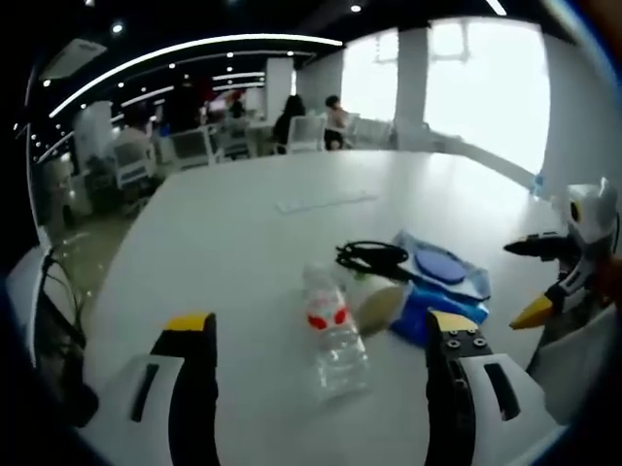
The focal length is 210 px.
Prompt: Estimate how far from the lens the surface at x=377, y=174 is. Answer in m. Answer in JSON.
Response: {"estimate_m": 0.780}

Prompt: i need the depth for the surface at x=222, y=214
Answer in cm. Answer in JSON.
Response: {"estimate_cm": 47.9}

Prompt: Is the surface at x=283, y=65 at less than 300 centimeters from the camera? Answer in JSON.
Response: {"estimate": false}

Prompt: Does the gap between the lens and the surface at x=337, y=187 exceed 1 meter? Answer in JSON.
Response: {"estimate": false}

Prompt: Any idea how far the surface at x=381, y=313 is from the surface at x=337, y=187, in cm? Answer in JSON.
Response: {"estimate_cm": 46.5}

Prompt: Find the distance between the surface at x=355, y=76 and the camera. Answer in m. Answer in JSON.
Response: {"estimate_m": 3.243}

